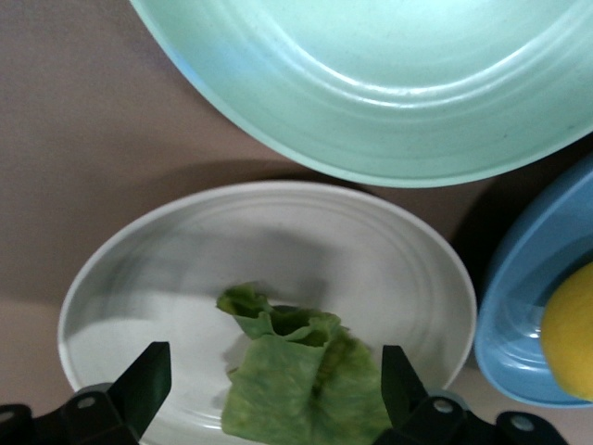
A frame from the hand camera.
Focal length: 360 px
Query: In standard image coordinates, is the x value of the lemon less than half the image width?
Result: No
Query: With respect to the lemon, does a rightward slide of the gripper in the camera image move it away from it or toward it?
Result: Toward it
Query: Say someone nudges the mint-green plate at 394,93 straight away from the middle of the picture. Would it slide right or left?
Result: Right
